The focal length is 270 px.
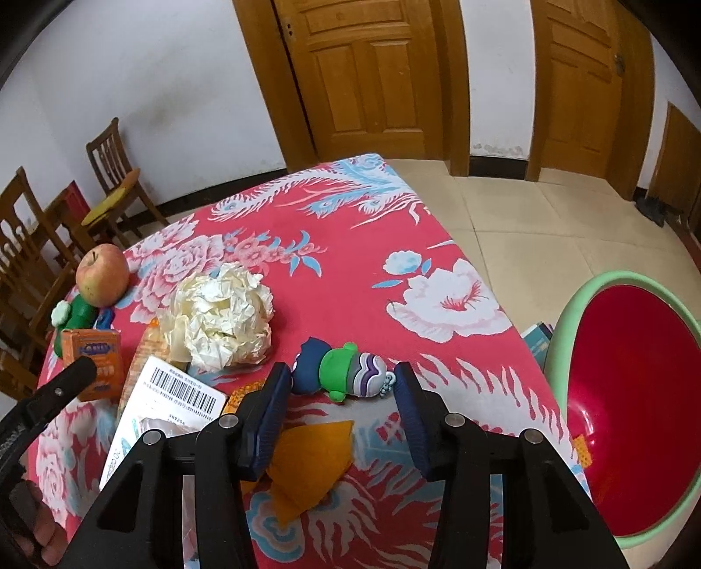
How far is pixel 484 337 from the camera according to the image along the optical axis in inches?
5.13

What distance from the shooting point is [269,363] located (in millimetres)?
147

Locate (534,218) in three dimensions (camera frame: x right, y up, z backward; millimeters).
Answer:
(864, 372, -967)

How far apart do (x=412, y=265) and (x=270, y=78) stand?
1.366 metres

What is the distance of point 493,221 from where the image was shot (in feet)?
3.255

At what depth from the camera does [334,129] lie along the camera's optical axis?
1.380 m

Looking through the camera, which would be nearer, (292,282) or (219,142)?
(292,282)

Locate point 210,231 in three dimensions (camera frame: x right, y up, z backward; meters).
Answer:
(-0.145, 0.074, -0.261)

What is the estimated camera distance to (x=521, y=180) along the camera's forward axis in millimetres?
1157

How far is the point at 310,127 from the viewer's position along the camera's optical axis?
4.543 ft

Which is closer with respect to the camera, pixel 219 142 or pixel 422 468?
pixel 422 468

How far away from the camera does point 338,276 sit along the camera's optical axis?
179mm

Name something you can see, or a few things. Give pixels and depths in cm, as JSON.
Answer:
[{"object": "orange wrapper", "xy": [313, 464], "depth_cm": 10.0}, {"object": "barcode", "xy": [175, 394], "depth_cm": 11.1}, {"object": "crumpled paper ball", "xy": [221, 317], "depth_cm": 12.2}]

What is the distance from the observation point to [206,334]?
0.119 meters

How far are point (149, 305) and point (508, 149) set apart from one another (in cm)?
154.7

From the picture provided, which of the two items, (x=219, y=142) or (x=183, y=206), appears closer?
(x=219, y=142)

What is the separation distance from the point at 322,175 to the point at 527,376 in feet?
0.897

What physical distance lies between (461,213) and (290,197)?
3.308 feet
